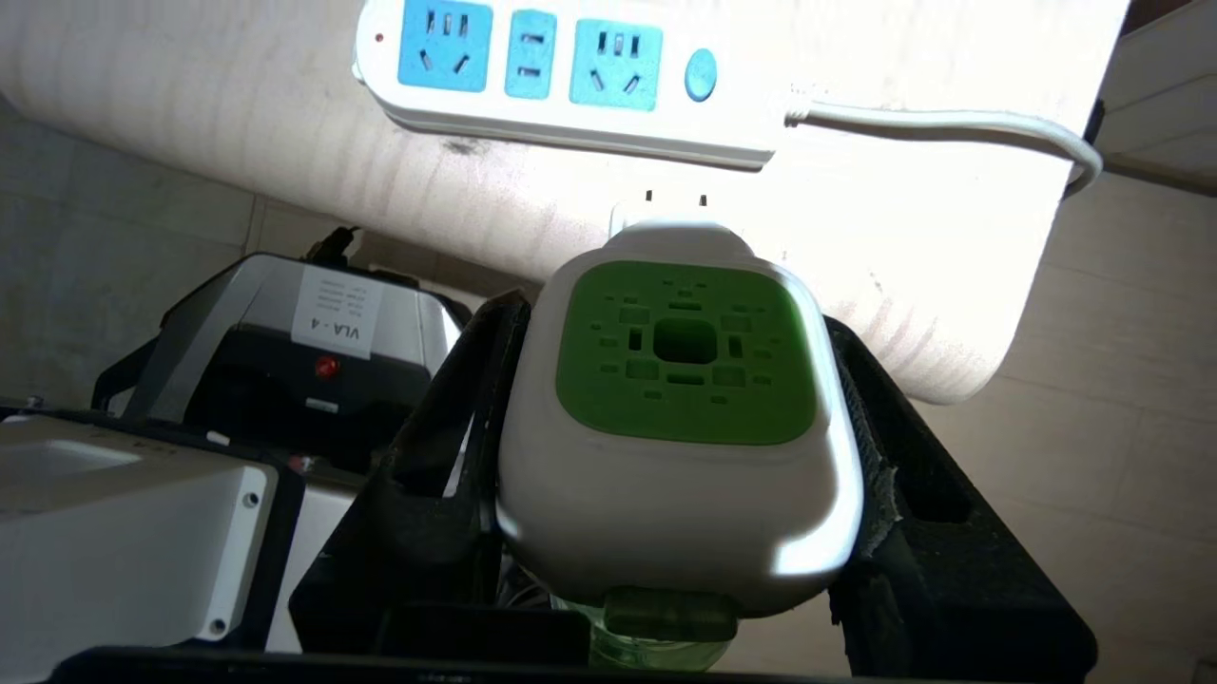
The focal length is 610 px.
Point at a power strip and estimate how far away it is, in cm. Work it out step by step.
Position in the image: (627, 77)
Endpoints: (355, 44), (783, 95)
Size in pixels = √((783 − 355)² + (95 − 44)²) = 431 px
Real size ≈ 17.1 cm
Distance from the camera = focal length × real size ÷ size in pixels = 610 × 17.1 ÷ 431 = 24.2 cm
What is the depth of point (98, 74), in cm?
27.0
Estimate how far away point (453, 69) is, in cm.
24.1
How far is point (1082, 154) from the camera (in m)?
0.27
